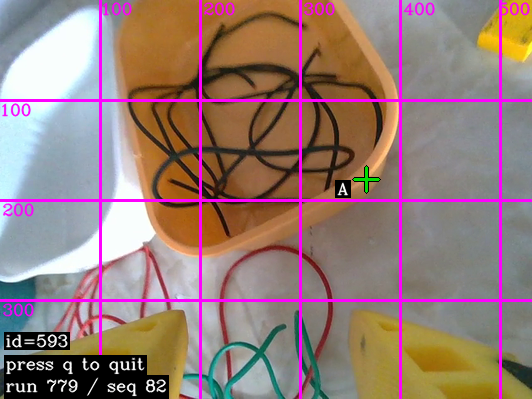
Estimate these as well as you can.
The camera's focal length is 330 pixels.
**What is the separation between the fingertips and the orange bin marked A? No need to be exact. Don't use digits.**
Ninety-six millimetres.

